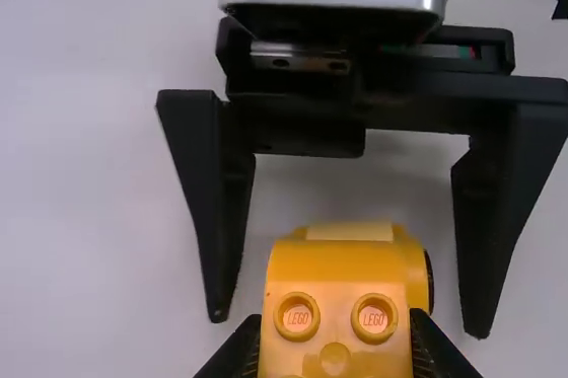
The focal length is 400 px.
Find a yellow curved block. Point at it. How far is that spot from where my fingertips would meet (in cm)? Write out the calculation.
Where the fingertips would meet: pixel (335, 333), depth: about 9.5 cm
Yellow curved block: pixel (343, 282), depth: about 8.7 cm
Forward = object depth - fingertip depth = 8.7 - 9.5 = -0.8 cm
Right of the fingertips: about 0.2 cm
Down from the fingertips: about -1.4 cm
Total distance = sqrt(forward^2 + right^2 + down^2) = sqrt((-0.8)^2 + 0.2^2 + (-1.4)^2) = 1.6 cm
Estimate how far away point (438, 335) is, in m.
0.077
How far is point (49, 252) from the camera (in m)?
0.189
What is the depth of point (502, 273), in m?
0.129
